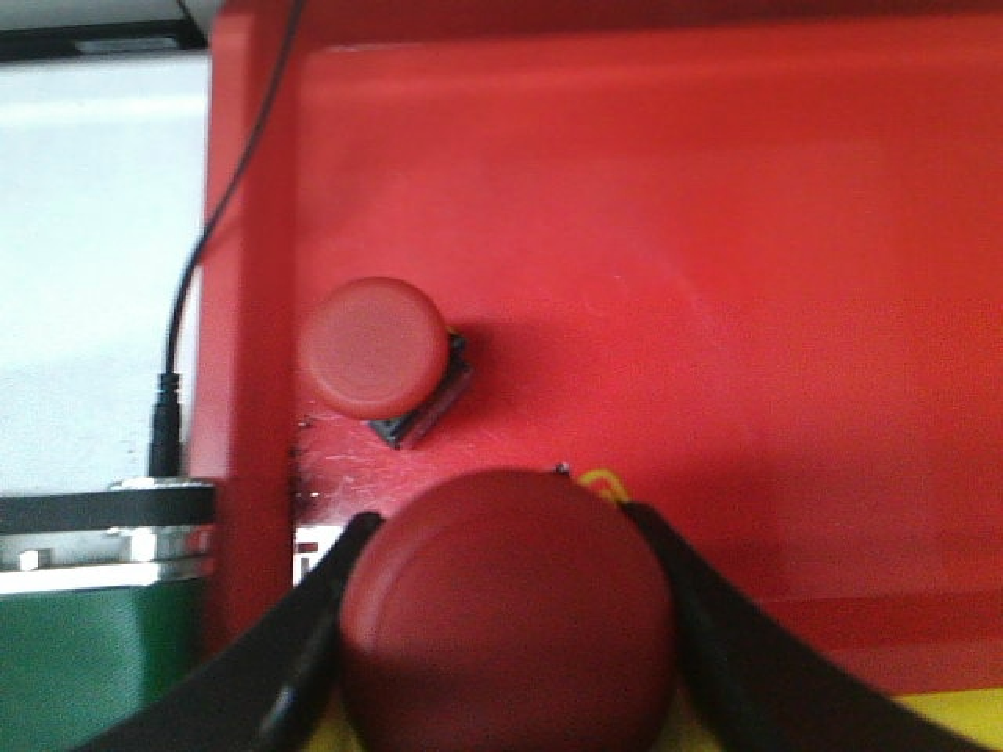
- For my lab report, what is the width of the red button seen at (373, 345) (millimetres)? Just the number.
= 37
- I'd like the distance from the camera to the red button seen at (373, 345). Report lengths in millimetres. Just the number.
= 200
